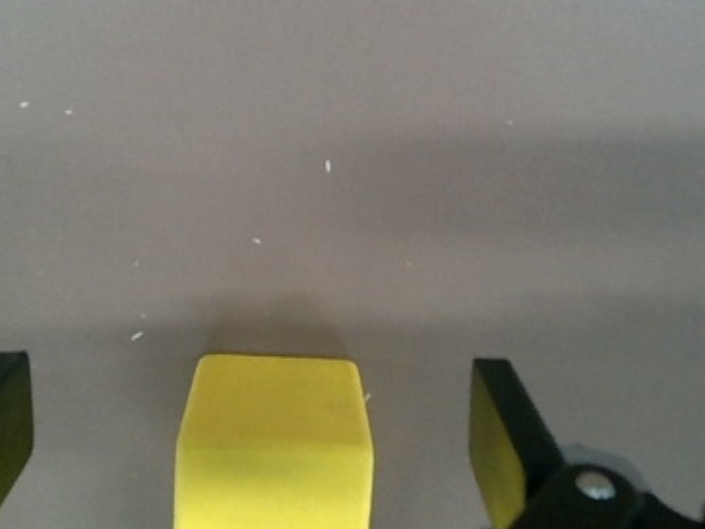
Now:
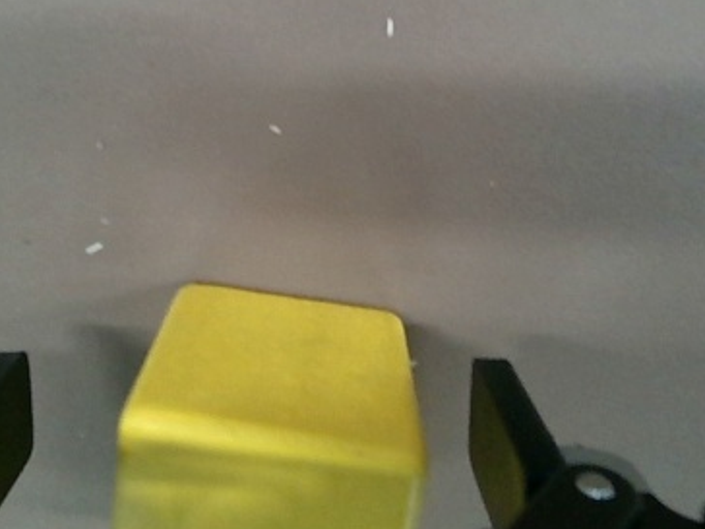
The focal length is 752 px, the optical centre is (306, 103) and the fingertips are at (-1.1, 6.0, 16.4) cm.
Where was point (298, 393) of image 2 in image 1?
[287, 419]
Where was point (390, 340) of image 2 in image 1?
[348, 380]
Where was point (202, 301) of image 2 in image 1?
[217, 364]
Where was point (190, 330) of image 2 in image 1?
[212, 384]
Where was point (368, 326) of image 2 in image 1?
[333, 371]
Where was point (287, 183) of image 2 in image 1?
[269, 275]
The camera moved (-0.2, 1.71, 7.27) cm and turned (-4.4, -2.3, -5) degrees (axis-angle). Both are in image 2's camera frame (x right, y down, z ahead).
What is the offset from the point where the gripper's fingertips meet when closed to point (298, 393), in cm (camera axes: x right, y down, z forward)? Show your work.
Match in image 1: (287, 419)
Lens distortion: small
Without the rotation = (287, 419) rotated by (4.4, 2.3, 5) degrees = (293, 351)
Shift in y = 351 - 393 = -42 px
Pixels from centre = 351 - 103 = 248 px
Depth = (focal length * move down - pixels from centre * move ahead) / shift = (752 * 1.71 - 248 * 7.27) / (-42) = (1285.92 - 1802.96) / (-42) = -517.04 / (-42) = 12.3 cm
Right of the camera = (x - centre x) * depth / focal length = (298 - 306) * 12.3 / 752 = -0.1 cm
Down from the camera = (y - centre y) * depth / focal length = (393 - 103) * 12.3 / 752 = 4.7 cm
From the fingertips = (right, down, depth) - fingertips = (-0.1, 4.7, 12.3) - (-1.1, 6.0, 16.4) = (1.0, -1.3, -4.1) cm
Is that point where the fingertips would close? maybe
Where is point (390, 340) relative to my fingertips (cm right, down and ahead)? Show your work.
Match in image 1: (348, 380)
Lens distortion: small
Without the rotation = (348, 380) rotated by (4.4, 2.3, 5) degrees = (356, 321)
Shift in x = 356 - 390 = -34 px
Pixels from centre = 356 - 306 = 50 px
Depth = (focal length * move right - pixels from centre * move ahead) / shift = (752 * (-0.2) - 50 * 7.27) / (-34) = (-150.4 - 363.5) / (-34) = -513.9 / (-34) = 15.1 cm
Right of the camera = (x - centre x) * depth / focal length = (390 - 306) * 15.1 / 752 = 1.7 cm
Down from the camera = (y - centre y) * depth / focal length = (340 - 103) * 15.1 / 752 = 4.8 cm
From the fingertips = (right, down, depth) - fingertips = (1.7, 4.8, 15.1) - (-1.1, 6.0, 16.4) = (2.8, -1.2, -1.3) cm
Is that point where the fingertips would close? maybe
